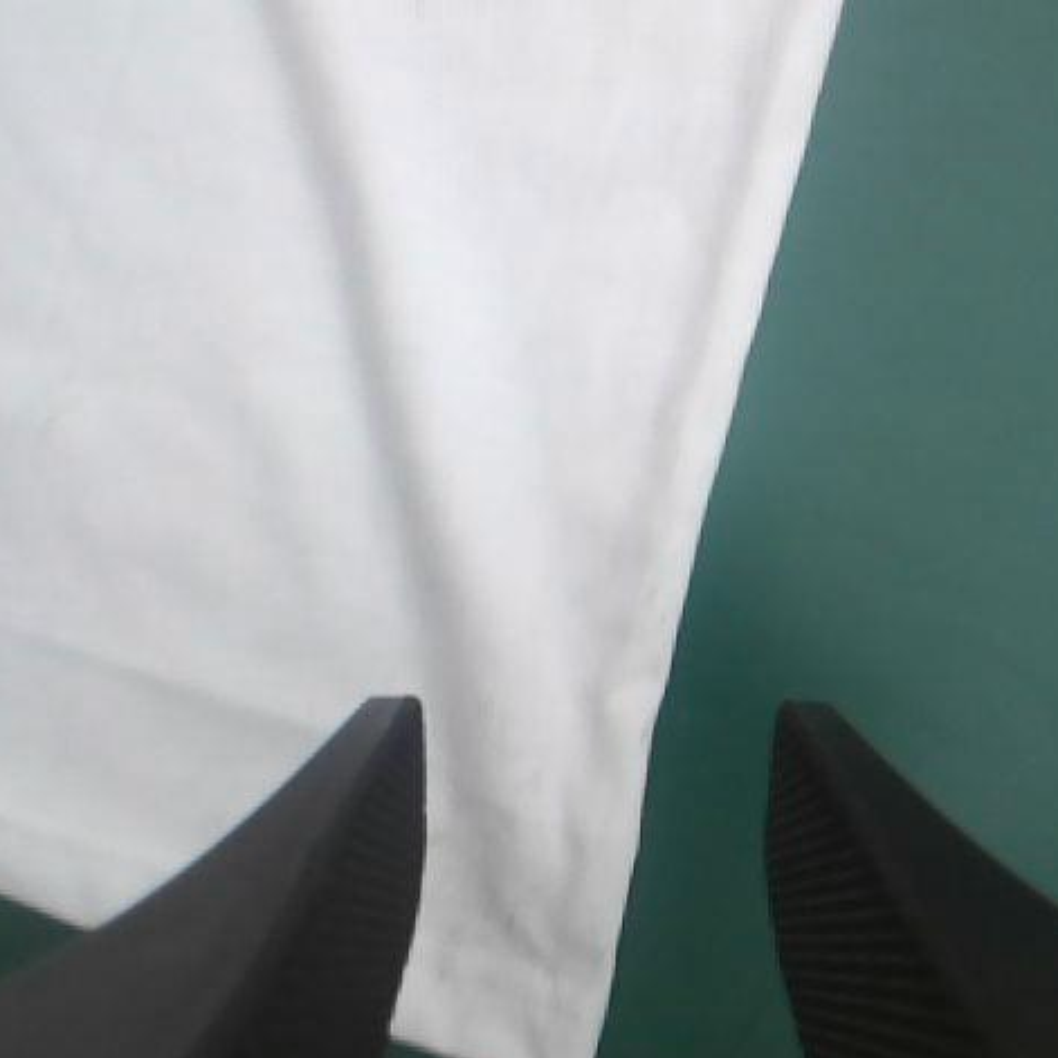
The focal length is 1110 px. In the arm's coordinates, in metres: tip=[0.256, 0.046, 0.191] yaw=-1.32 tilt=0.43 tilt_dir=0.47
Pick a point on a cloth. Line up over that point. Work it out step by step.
Cloth: at (308, 335)
Where the gripper would land: (641, 668)
Gap right in the picture ≈ -0.072 m
Gap up in the picture ≈ 0.070 m
Picture right, in the arm's axes = (cos(yaw), sin(yaw)) = (cos(-1.32), sin(-1.32)) = (0.248, -0.969)
Picture up, in the arm's axes = (-sin(yaw), cos(yaw)) = (0.969, 0.248)
Move = gap right × picture right + gap up × picture up = -0.072 × (0.248, -0.969) + 0.070 × (0.969, 0.248) = (0.050, 0.087) m
Goal = tip + move = (0.256, 0.046) + (0.050, 0.087) = (0.306, 0.133) m
Distance to move = √(0.050² + 0.087²) = 0.100 m
Lined up before the move (within 0.02 m)? 0.100 ≥ 0.02, so no
